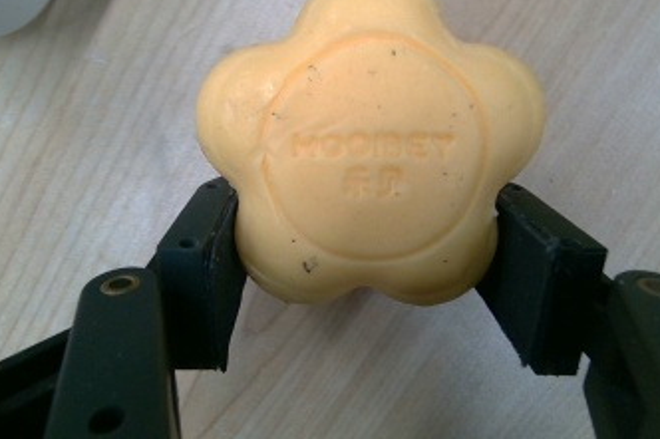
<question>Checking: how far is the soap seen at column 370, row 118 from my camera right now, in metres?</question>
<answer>~0.062 metres.</answer>
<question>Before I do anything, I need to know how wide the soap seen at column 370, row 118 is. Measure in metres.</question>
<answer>~0.054 metres.</answer>
